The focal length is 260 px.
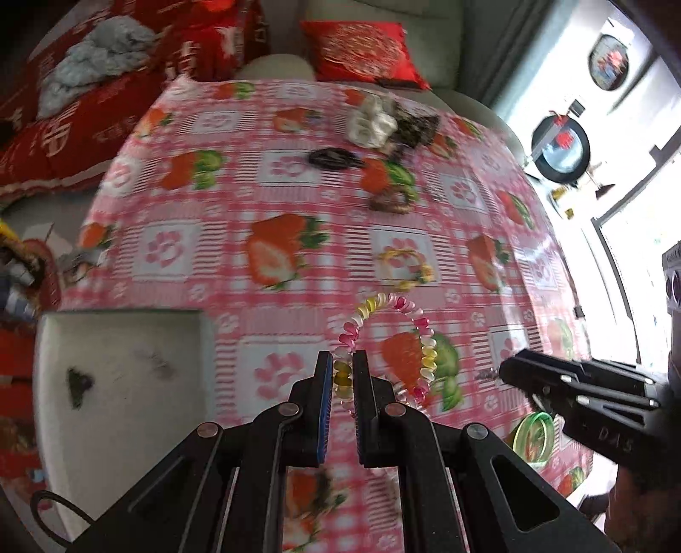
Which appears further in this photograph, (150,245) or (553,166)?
(553,166)

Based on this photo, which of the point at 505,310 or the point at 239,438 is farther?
the point at 505,310

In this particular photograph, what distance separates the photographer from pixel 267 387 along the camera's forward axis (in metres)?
0.195

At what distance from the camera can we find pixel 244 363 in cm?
19.9

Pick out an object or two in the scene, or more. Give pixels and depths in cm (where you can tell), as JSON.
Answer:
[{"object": "white box", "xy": [122, 370]}, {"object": "black hair clip", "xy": [334, 158], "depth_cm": 30.4}, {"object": "green bangle", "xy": [534, 434]}, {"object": "coiled spiral bracelet", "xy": [368, 306]}, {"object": "white scrunchie", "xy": [370, 122], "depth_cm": 31.9}, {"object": "strawberry tablecloth", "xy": [271, 203], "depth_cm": 26.6}]

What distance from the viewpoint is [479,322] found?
0.860ft

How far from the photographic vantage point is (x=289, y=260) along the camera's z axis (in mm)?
243

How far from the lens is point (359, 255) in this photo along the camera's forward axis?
0.262 m

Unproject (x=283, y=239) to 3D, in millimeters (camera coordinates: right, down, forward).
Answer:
(-59, -51, 251)

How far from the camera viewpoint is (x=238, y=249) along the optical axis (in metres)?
0.237

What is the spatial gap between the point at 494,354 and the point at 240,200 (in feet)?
1.071

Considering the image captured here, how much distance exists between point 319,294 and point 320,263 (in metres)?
0.032

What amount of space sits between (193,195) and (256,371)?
20.8 cm

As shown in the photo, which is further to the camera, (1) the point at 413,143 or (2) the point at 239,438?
(1) the point at 413,143

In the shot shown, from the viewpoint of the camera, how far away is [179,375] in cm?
17.6

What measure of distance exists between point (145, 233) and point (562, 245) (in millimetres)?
671

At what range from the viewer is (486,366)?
242mm

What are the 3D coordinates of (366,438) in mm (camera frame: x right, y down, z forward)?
(7, 45, 70)
